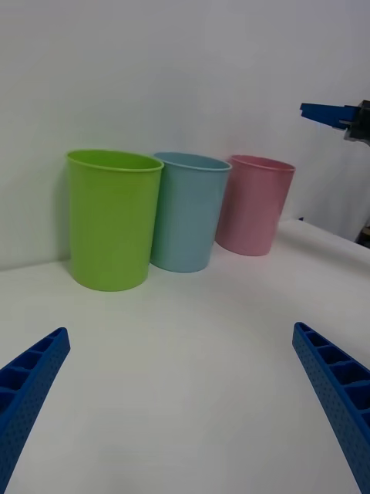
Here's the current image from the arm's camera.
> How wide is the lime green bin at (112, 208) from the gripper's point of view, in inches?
5.4 in
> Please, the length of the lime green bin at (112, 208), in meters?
0.252 m
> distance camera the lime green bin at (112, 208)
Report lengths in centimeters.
46.0 cm
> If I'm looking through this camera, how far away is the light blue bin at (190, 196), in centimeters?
53.5 cm
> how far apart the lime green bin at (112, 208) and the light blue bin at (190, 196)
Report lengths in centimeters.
14.6 cm
